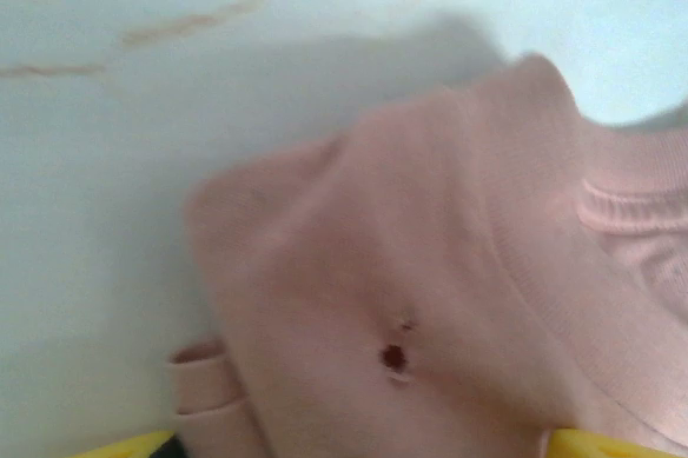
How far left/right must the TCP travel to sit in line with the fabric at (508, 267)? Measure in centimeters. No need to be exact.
My estimate is 3 cm to the right.
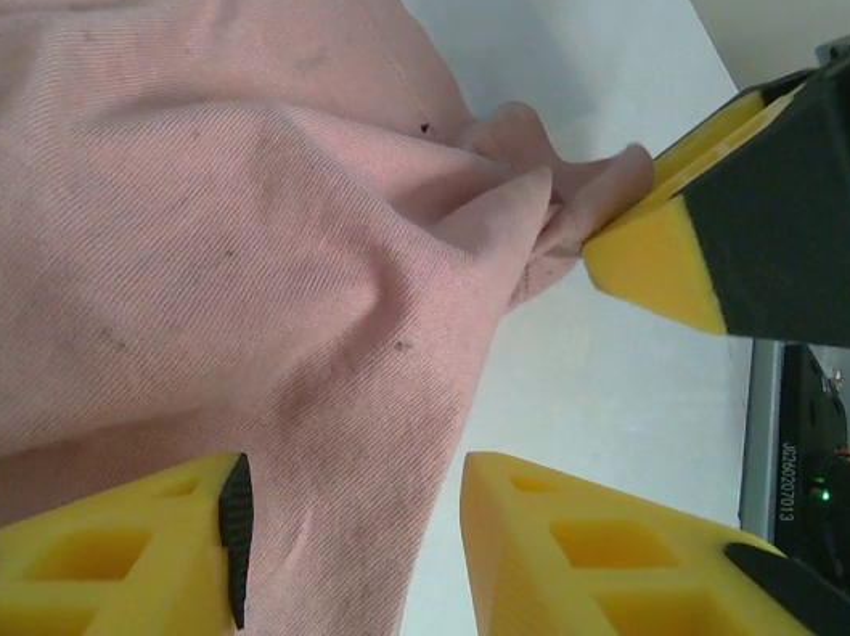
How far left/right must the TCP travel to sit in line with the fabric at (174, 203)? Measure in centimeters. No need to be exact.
My estimate is 4 cm to the left.
